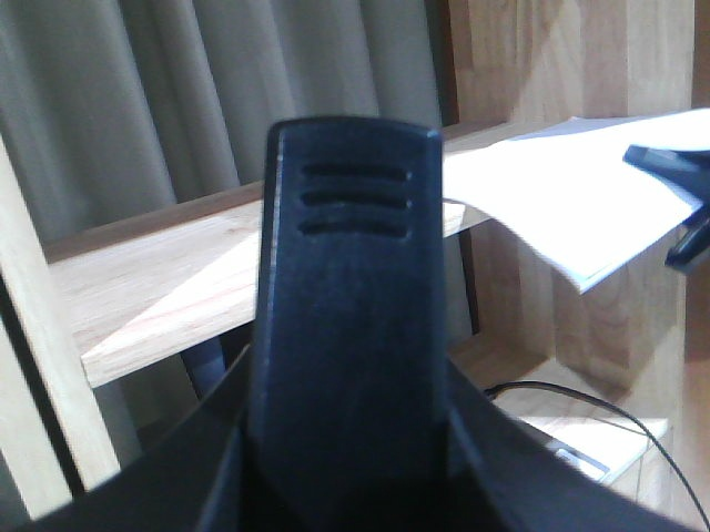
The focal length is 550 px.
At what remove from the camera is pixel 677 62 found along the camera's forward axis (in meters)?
0.52

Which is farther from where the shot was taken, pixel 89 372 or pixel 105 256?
pixel 105 256

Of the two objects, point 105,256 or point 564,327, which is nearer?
point 105,256

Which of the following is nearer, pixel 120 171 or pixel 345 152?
pixel 345 152

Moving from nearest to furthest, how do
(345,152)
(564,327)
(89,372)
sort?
1. (345,152)
2. (89,372)
3. (564,327)

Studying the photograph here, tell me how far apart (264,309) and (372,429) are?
0.03m

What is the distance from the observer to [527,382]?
2.359 ft

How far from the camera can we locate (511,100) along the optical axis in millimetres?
678

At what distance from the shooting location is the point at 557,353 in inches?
29.49

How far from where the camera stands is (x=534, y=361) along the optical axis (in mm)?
767

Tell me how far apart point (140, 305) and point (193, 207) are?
23.6 cm

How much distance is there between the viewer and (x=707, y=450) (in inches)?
24.96

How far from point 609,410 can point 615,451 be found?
68 millimetres

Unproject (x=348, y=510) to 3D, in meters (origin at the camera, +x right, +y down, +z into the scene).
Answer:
(0.001, 0.039, 0.081)

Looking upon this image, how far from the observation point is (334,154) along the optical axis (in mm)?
92

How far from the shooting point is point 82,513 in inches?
2.43

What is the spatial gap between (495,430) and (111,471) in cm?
24.8

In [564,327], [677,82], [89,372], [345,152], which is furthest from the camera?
[564,327]

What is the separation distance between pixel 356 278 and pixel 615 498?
0.04m

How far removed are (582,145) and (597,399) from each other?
1.128 ft

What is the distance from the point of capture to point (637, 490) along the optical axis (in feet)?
2.01

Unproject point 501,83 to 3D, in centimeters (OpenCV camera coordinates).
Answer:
(19.8, -19.7, 68.3)

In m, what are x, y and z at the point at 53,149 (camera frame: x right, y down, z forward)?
(-0.305, -0.098, 0.582)
